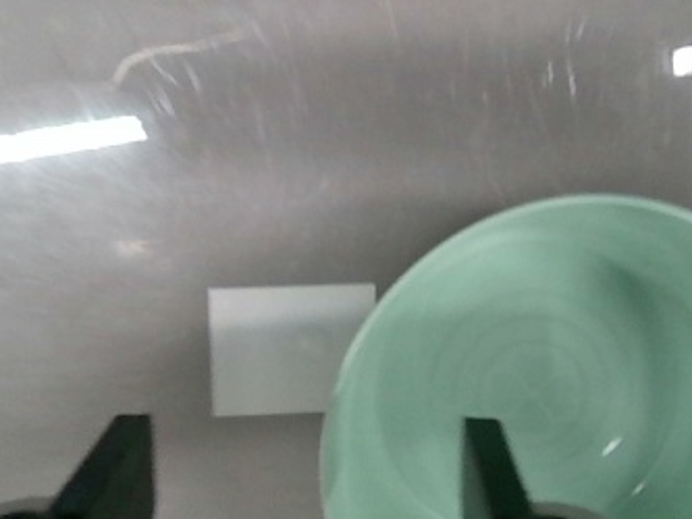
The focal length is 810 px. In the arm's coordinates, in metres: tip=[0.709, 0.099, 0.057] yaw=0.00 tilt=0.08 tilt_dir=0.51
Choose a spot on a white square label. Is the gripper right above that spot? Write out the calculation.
White square label: at (287, 347)
Going straight down, the gripper lands at: (303, 400)
Error right in the image ~ -0.004 m
Error up in the image ~ 0.015 m
Image right, in the arm's axes = (cos(yaw), sin(yaw)) = (cos(0.00), sin(0.00)) = (1.000, 0.000)
Image up, in the arm's axes = (-sin(yaw), cos(yaw)) = (0.000, 1.000)
Move = error right * image right + error up * image up = -0.004 * (1.000, 0.000) + 0.015 * (0.000, 1.000) = (-0.004, 0.015) m
Goal = tip + move = (0.709, 0.099) + (-0.004, 0.015) = (0.705, 0.114) m
Length of the move = sqrt((-0.004)**2 + 0.015**2) = 0.016 m
Lined up (within 0.02 m)? 0.016 < 0.02, so yes
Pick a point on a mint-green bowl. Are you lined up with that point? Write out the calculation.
Mint-green bowl: at (599, 401)
Going straight down, the gripper lands at: (303, 400)
Error right in the image ~ 0.084 m
Error up in the image ~ -0.004 m
Image right, in the arm's axes = (cos(yaw), sin(yaw)) = (cos(0.00), sin(0.00)) = (1.000, 0.000)
Image up, in the arm's axes = (-sin(yaw), cos(yaw)) = (0.000, 1.000)
Move = error right * image right + error up * image up = 0.084 * (1.000, 0.000) + (-0.004) * (0.000, 1.000) = (0.084, -0.004) m
Goal = tip + move = (0.709, 0.099) + (0.084, -0.004) = (0.793, 0.095) m
Length of the move = sqrt(0.084**2 + (-0.004)**2) = 0.084 m
Lined up (within 0.02 m)? 0.084 >= 0.02, so no
